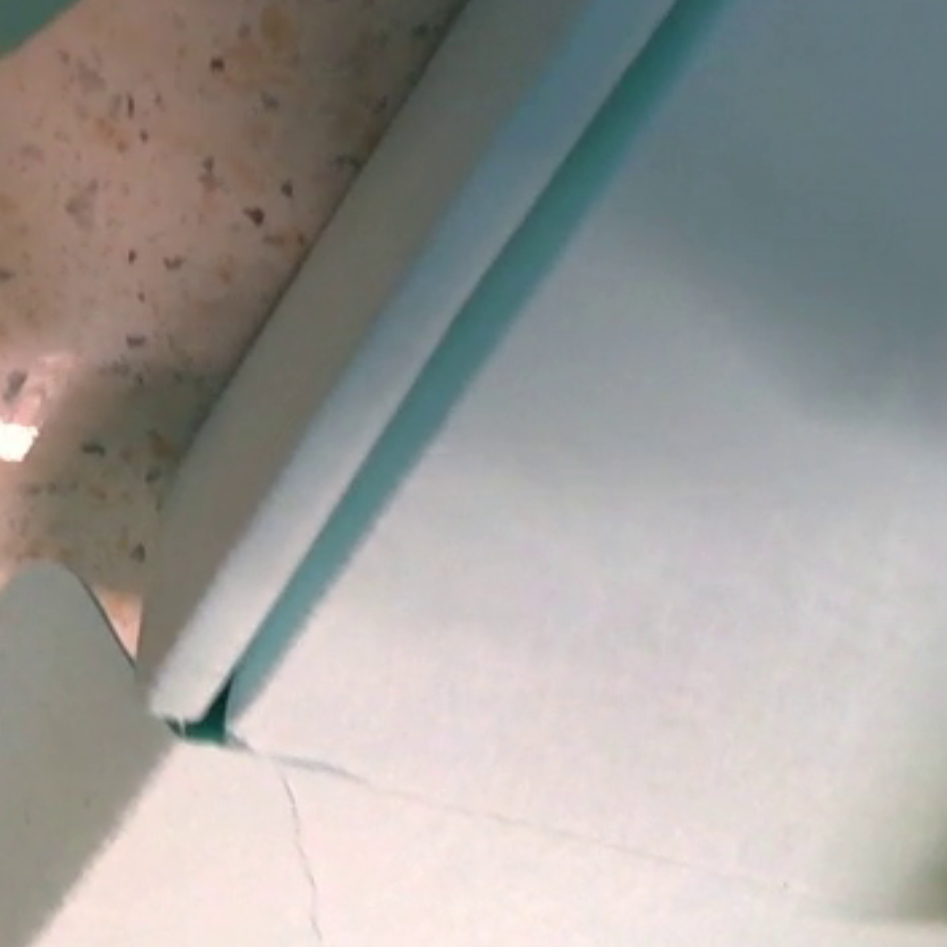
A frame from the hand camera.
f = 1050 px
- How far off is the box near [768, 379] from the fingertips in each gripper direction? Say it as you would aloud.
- Right three centimetres, up two centimetres, forward two centimetres.
